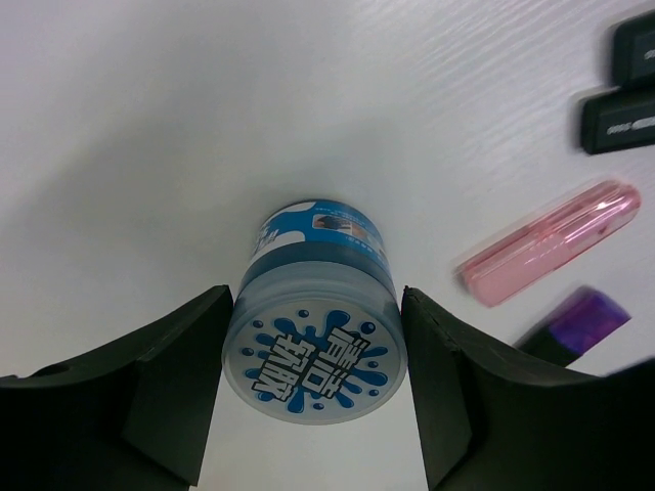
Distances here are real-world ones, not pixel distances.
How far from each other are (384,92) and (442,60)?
2.5cm

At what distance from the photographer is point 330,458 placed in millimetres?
288

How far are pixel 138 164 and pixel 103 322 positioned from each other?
0.099 metres

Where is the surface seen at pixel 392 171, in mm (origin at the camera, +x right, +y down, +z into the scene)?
(27, -33, 177)

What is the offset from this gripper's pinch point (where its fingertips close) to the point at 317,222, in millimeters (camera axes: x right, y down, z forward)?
(1, -28, 7)

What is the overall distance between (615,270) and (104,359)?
23.3 centimetres

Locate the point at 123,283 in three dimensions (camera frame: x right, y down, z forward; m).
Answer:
(-0.107, 0.019, 0.205)

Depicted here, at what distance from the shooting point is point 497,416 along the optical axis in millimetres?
62

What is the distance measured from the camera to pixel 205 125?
6.50 inches

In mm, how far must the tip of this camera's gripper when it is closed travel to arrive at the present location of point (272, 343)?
27

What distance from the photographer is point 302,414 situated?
0.475ft

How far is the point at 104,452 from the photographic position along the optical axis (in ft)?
0.225

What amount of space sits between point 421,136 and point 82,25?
136 mm

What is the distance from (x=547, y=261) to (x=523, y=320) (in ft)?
0.160

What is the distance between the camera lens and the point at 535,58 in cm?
15.5

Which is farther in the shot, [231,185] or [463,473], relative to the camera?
[231,185]

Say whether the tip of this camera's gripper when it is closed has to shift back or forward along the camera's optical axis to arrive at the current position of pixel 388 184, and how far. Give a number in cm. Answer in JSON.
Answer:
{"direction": "forward", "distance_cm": 3.1}

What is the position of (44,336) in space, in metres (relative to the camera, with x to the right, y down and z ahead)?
(-0.161, 0.050, 0.222)

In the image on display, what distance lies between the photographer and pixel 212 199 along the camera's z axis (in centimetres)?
18.2

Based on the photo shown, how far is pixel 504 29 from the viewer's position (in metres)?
0.150

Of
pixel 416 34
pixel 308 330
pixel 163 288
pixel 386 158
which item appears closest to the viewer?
pixel 308 330

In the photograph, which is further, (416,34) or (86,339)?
(86,339)

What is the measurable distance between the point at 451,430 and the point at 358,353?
48mm

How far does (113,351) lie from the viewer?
0.086 m

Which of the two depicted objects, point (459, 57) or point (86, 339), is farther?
point (86, 339)

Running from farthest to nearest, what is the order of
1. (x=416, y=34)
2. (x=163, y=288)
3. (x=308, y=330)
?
(x=163, y=288), (x=416, y=34), (x=308, y=330)

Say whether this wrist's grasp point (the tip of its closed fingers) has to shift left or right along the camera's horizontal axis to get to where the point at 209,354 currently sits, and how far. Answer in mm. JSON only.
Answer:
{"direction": "left", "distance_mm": 31}
